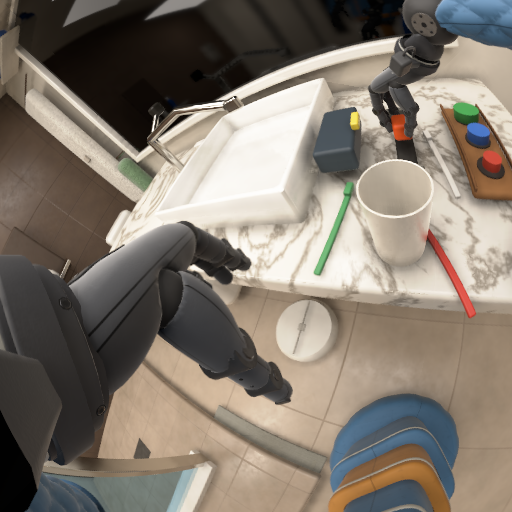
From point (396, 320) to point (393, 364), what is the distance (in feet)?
0.733

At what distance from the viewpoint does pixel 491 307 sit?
185mm

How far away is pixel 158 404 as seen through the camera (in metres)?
1.399

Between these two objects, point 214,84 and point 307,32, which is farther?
point 214,84

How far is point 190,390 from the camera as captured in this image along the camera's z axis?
141.8cm

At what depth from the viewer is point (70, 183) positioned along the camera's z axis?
1504mm

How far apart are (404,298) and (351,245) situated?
0.386ft

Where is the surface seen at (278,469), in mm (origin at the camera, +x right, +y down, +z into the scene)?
(113, 1075, 790)

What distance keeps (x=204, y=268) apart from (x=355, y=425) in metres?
0.937

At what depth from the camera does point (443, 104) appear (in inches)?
13.55

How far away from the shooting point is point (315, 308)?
118.0 cm

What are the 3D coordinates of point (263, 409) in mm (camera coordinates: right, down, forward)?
(43, 872, 1096)

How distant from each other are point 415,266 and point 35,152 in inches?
98.36

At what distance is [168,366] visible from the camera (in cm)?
165.1

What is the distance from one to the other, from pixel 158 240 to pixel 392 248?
0.838 ft

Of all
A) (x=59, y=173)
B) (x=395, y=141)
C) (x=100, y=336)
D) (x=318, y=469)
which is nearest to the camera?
(x=100, y=336)

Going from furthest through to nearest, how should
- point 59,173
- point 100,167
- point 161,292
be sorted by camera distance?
point 59,173 → point 100,167 → point 161,292

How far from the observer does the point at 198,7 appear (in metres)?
0.392

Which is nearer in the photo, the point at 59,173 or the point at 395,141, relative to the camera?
the point at 395,141

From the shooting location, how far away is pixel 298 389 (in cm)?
106.5

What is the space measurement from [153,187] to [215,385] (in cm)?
129.0

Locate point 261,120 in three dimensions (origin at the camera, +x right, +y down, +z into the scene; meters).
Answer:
(0.021, -0.520, 0.771)
